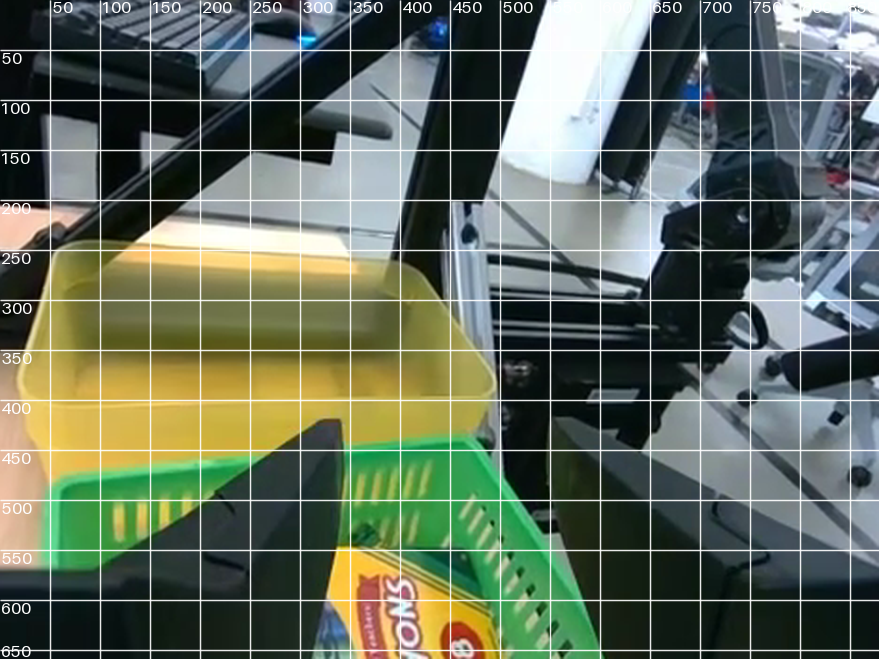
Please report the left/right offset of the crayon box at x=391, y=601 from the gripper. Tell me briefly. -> I'd say 12 mm left.
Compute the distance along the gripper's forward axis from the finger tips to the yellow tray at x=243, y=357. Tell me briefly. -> Roughly 221 mm ahead of the tips.
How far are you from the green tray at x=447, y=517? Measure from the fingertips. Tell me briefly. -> approx 145 mm
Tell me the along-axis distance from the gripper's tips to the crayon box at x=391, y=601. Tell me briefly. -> 58 mm along the approach axis.
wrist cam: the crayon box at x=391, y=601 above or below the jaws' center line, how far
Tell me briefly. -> Target offset 92 mm down.
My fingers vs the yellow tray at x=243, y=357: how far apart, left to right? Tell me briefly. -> About 97 mm left, I think.
